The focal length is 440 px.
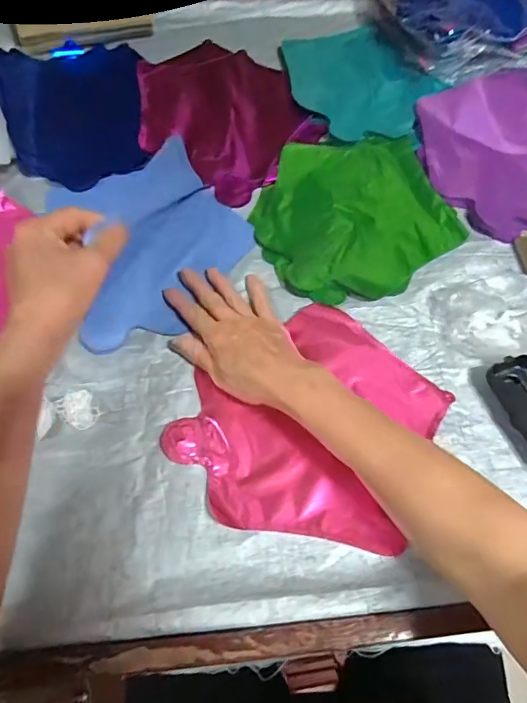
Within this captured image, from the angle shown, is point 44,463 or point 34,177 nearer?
point 44,463

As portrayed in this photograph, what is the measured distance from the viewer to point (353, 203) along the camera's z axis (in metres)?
0.535

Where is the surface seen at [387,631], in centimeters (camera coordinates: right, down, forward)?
(9.6, 21.6, 34.3)

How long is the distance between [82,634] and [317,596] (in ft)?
0.583

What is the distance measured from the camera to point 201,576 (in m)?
0.359

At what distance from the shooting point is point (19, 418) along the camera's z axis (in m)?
0.303

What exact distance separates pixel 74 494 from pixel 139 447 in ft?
0.213

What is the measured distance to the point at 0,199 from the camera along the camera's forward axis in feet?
1.664

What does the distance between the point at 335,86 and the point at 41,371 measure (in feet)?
1.814

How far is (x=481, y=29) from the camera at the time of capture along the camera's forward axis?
58.9cm

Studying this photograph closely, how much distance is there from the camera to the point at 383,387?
17.57 inches

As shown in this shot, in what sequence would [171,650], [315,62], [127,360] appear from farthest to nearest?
[315,62] → [127,360] → [171,650]

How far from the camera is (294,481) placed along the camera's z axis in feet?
1.305

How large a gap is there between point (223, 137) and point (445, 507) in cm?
49.9

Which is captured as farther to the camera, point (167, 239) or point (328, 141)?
point (328, 141)

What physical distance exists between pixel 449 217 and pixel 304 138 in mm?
214

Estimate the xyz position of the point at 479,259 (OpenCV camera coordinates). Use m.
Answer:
(0.248, -0.106, 0.510)

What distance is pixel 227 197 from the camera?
534mm

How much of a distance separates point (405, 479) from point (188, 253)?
1.064 ft

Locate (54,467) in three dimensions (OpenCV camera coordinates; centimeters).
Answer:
(-18.3, 10.2, 38.8)

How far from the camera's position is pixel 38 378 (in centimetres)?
31.3

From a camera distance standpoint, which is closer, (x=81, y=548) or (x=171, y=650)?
(x=171, y=650)

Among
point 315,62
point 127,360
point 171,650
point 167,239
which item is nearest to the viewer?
point 171,650
